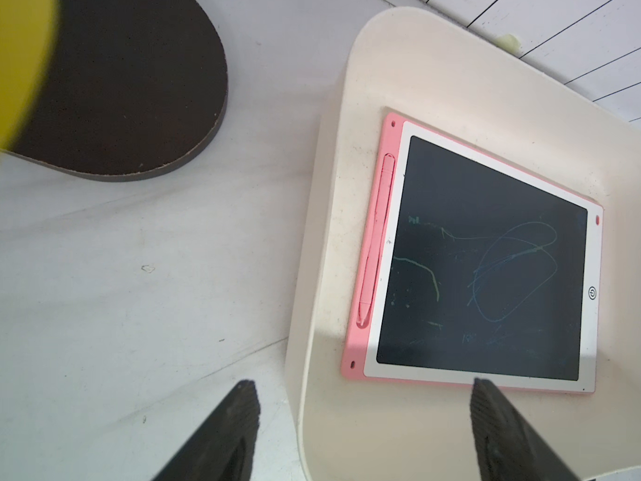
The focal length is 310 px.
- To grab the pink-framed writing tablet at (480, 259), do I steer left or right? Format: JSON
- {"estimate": "right"}
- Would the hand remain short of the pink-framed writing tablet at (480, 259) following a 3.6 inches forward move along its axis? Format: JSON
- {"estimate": true}
